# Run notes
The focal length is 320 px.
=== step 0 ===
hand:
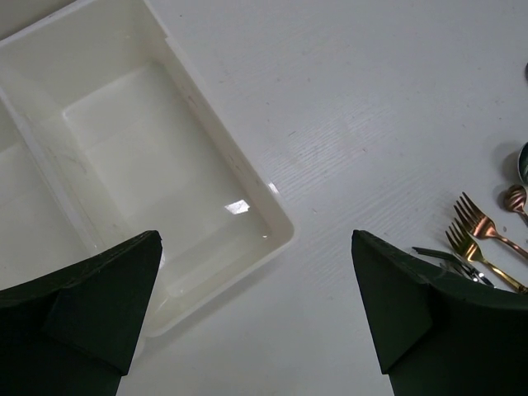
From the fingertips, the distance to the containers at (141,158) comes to 23.7 cm.
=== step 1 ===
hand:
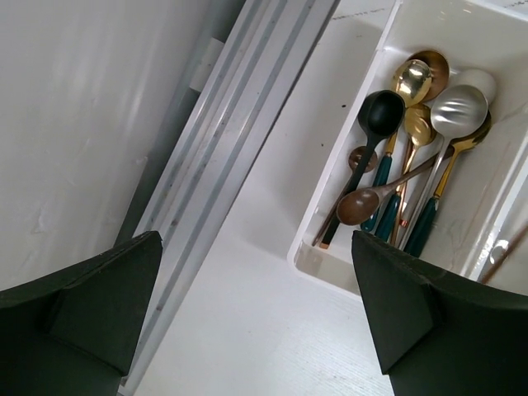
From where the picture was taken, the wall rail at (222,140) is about 39.7 cm away.
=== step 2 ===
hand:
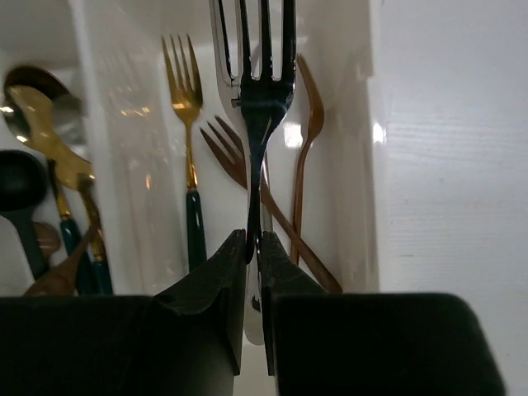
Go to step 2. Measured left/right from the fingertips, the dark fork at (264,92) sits 0.5 cm to the right.
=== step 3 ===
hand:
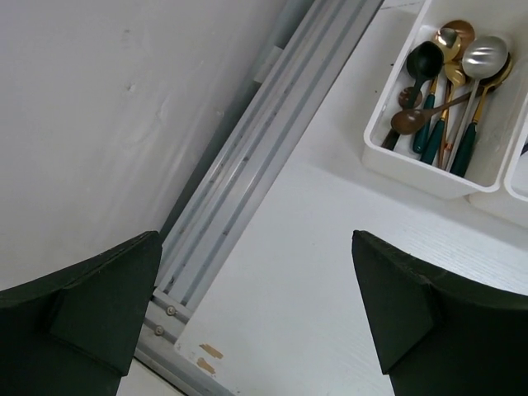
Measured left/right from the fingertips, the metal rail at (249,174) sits 1.9 cm to the left.
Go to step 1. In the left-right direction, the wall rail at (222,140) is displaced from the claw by 4.7 cm to the left.
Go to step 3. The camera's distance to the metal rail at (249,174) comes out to 46.7 cm.
